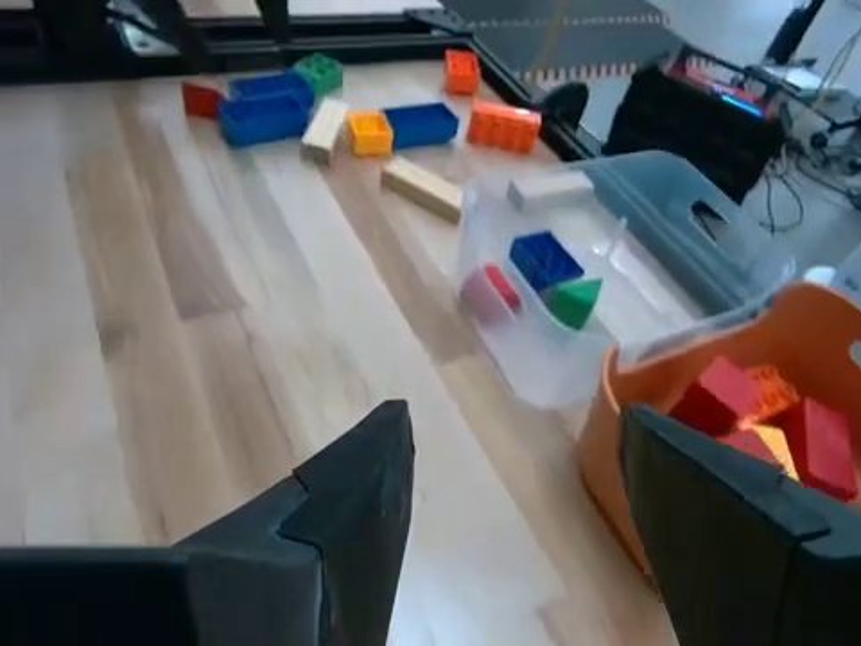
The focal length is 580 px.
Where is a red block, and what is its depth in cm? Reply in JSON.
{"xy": [721, 395], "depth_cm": 31.0}
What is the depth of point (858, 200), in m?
2.482
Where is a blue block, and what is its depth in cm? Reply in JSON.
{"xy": [547, 266], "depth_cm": 40.9}
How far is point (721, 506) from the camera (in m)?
0.070
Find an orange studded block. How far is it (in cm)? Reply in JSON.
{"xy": [503, 124], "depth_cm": 53.1}
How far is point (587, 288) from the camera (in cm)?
39.2
